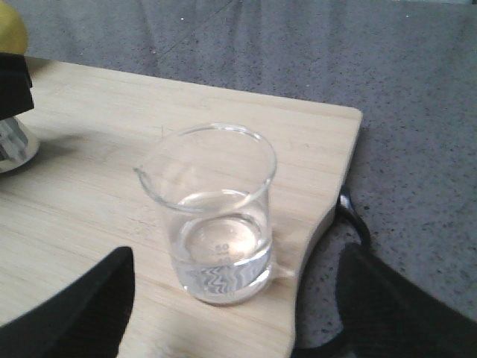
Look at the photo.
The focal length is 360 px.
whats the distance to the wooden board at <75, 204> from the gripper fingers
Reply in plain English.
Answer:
Straight-line range from the fingertips to the wooden board at <75, 204>: 12.9 cm.
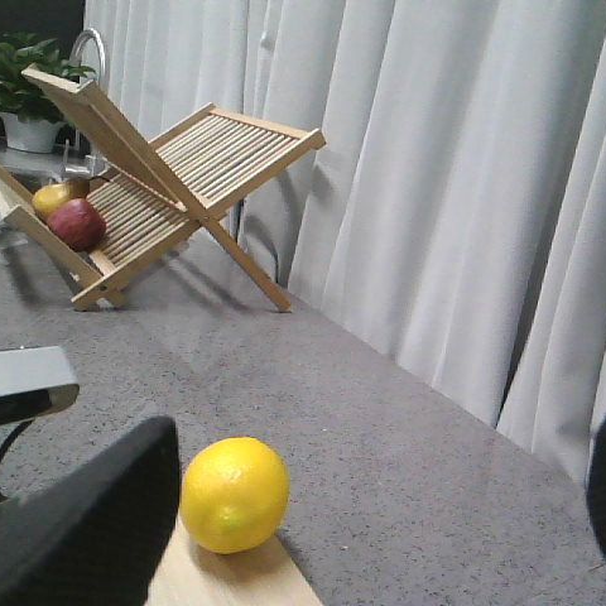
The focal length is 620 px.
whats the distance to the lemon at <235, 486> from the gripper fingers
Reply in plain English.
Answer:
Straight-line range from the fingertips to the lemon at <235, 486>: 26.4 cm.
